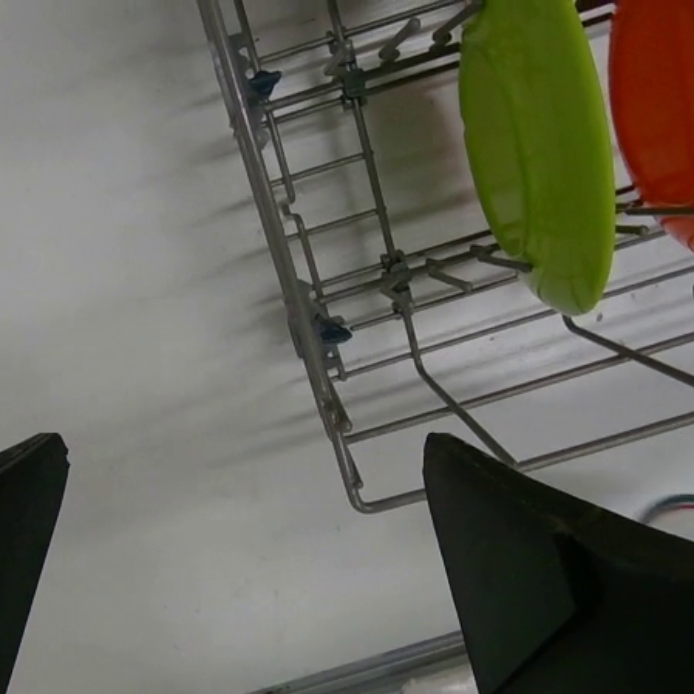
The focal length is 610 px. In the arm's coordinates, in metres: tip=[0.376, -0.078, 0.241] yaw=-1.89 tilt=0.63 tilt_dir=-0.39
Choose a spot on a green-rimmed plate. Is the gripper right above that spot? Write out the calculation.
Green-rimmed plate: pixel (540, 150)
Going straight down, the gripper lands at: (235, 309)
Gap right in the image ≈ 0.105 m
Gap up in the image ≈ 0.076 m
Image right, in the arm's axes = (cos(yaw), sin(yaw)) = (cos(-1.89), sin(-1.89)) = (-0.314, -0.949)
Image up, in the arm's axes = (-sin(yaw), cos(yaw)) = (0.949, -0.314)
Move = gap right × image right + gap up × image up = 0.105 × (-0.314, -0.949) + 0.076 × (0.949, -0.314) = (0.039, -0.124) m
Target = tip + move = (0.376, -0.078) + (0.039, -0.124) = (0.415, -0.202) m
Distance to move = √(0.039² + (-0.124)²) = 0.130 m
Lined up (within 0.02 m)? 0.130 ≥ 0.02, so no
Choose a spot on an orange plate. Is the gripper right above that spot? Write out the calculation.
Orange plate: pixel (680, 53)
Going straight down, the gripper lands at: (235, 309)
Gap right in the image ≈ 0.171 m
Gap up in the image ≈ 0.113 m
Image right, in the arm's axes = (cos(yaw), sin(yaw)) = (cos(-1.89), sin(-1.89)) = (-0.314, -0.949)
Image up, in the arm's axes = (-sin(yaw), cos(yaw)) = (0.949, -0.314)
Move = gap right × image right + gap up × image up = 0.171 × (-0.314, -0.949) + 0.113 × (0.949, -0.314) = (0.054, -0.198) m
Target = tip + move = (0.376, -0.078) + (0.054, -0.198) = (0.430, -0.276) m
Distance to move = √(0.054² + (-0.198)²) = 0.205 m
Lined up (within 0.02 m)? 0.205 ≥ 0.02, so no
